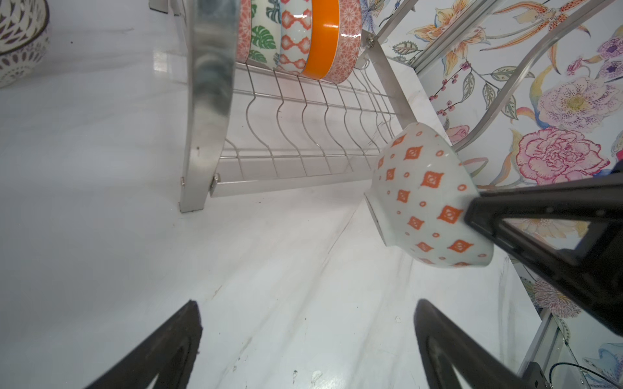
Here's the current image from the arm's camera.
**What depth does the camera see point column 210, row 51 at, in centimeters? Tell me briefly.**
The estimated depth of point column 210, row 51 from the camera is 9.8 cm.

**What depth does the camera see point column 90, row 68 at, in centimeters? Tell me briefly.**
The estimated depth of point column 90, row 68 from the camera is 21.9 cm.

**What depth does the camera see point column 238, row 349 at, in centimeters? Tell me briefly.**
The estimated depth of point column 238, row 349 from the camera is 19.7 cm.

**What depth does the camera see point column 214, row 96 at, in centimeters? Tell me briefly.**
The estimated depth of point column 214, row 96 from the camera is 11.1 cm.

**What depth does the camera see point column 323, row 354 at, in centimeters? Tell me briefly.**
The estimated depth of point column 323, row 354 from the camera is 23.2 cm.

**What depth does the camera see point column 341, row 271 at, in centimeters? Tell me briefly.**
The estimated depth of point column 341, row 271 from the camera is 28.1 cm.

